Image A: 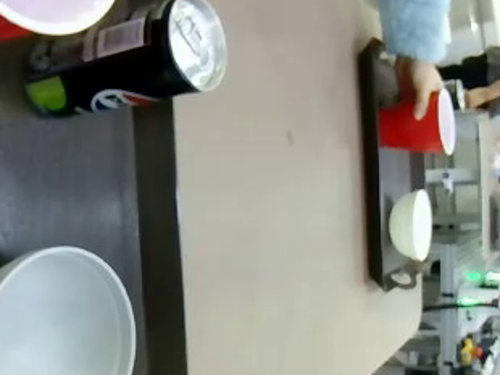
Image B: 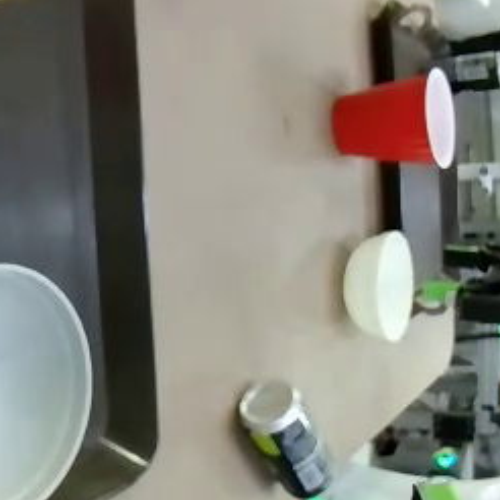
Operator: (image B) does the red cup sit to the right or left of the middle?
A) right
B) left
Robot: A
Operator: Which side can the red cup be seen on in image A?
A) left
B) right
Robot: B
